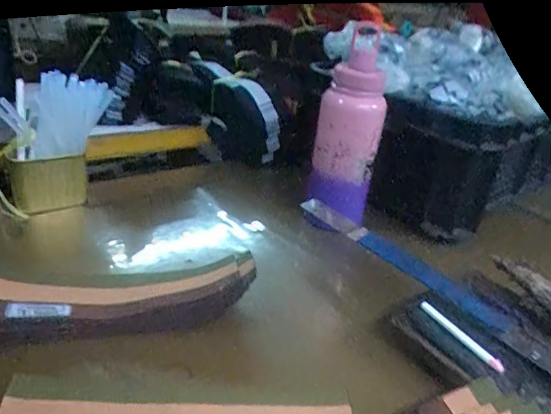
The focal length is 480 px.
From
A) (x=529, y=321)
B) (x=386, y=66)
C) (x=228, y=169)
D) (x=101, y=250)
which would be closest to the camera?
(x=529, y=321)

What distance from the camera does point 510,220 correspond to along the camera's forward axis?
74.1cm

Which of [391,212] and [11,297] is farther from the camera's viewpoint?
[391,212]

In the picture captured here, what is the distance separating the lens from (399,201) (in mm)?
733

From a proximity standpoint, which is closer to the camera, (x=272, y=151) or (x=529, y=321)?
(x=529, y=321)

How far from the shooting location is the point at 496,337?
0.458 m

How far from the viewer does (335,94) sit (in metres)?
0.634

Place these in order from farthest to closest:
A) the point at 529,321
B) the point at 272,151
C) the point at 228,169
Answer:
the point at 228,169 → the point at 272,151 → the point at 529,321

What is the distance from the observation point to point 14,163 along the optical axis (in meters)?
0.659

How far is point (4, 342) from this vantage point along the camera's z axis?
45.9cm

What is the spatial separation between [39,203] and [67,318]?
0.906ft

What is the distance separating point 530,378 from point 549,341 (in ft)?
0.140

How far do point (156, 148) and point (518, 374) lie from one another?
2.187 ft

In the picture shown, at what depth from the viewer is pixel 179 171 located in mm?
924

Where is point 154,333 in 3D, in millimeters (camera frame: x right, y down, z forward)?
(-125, 130, 489)

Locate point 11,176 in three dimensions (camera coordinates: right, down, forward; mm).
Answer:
(-387, -45, 697)

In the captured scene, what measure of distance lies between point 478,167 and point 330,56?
309mm

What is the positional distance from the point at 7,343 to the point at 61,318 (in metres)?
0.052

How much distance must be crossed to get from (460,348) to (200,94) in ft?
2.206

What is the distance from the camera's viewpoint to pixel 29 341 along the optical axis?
0.466m

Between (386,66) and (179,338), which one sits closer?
(179,338)

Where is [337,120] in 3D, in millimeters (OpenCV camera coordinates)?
(85, -117, 648)

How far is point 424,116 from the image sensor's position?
68.6 cm
